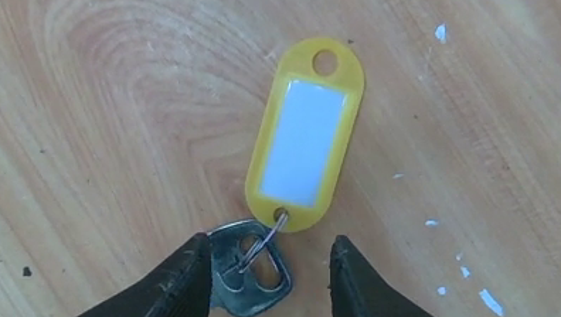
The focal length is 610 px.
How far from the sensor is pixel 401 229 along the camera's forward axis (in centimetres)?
15.5

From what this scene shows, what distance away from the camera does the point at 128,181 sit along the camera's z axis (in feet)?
0.514

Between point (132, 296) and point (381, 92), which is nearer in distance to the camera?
point (132, 296)

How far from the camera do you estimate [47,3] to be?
0.503ft

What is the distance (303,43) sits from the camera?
151mm

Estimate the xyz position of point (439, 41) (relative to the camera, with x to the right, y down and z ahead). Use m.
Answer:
(0.039, -0.029, 0.150)

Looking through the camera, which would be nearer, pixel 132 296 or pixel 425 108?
pixel 132 296

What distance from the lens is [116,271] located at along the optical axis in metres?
0.159

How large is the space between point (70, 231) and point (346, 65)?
0.082 metres

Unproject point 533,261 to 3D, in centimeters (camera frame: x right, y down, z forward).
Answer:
(6.5, 2.6, 15.4)

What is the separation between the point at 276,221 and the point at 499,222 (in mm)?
57

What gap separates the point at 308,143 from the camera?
0.152m

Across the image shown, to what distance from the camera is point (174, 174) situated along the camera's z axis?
0.156 meters

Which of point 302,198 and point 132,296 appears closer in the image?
point 132,296

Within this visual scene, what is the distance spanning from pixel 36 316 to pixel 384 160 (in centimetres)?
10.0

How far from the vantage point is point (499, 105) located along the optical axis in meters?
0.151

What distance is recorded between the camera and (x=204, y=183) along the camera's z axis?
0.511 ft

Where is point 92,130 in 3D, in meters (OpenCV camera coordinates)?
(-0.047, -0.007, 0.156)

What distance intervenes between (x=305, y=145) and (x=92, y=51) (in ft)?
0.191

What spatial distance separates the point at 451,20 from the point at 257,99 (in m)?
0.052

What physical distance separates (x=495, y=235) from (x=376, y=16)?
0.207 feet
